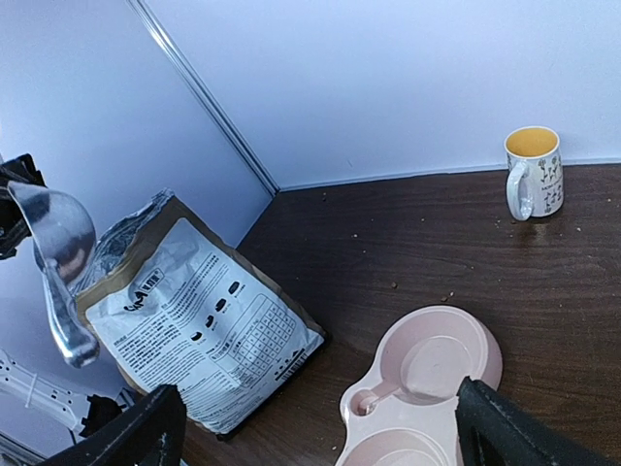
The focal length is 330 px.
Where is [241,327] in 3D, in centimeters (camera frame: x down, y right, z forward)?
(12.2, -9.3, 39.5)

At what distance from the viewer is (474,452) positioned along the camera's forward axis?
75 millimetres

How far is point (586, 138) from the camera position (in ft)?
1.443

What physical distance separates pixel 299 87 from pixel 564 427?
770 millimetres

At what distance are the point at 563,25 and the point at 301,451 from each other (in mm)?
738

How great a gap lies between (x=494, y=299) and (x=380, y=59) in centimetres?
46.4

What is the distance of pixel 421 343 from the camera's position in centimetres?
40.0

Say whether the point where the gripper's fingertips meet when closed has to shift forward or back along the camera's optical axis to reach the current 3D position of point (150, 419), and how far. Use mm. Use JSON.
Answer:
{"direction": "back", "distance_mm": 21}

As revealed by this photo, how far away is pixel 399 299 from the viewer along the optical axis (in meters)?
0.487

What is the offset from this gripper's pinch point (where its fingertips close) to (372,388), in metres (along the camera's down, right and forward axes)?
(0.129, 0.065, 0.258)

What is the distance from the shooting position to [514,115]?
1.635 feet

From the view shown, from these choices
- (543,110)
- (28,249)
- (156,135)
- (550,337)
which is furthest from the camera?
(156,135)

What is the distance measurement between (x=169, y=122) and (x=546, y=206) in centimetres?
86.0

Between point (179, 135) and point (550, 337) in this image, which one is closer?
point (550, 337)

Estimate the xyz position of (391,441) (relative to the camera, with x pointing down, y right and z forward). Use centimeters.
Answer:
(23.2, 8.4, 30.5)

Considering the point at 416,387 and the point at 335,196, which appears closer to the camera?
the point at 416,387

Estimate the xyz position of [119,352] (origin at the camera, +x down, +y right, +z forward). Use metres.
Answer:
(0.154, -0.246, 0.346)

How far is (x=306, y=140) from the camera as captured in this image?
81.8 cm

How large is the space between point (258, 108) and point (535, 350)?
2.592 feet

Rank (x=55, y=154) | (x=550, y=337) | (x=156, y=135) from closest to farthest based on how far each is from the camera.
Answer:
(x=550, y=337)
(x=55, y=154)
(x=156, y=135)

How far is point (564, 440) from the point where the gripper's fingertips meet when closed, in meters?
0.070

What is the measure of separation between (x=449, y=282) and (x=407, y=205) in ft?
0.722

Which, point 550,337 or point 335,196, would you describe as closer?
point 550,337

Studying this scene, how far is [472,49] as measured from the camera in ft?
1.500

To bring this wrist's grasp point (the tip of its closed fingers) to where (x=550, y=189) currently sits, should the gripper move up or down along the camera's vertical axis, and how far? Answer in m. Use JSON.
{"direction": "up", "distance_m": 0.115}

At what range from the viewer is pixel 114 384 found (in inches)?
25.45

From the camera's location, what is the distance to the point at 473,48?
455mm
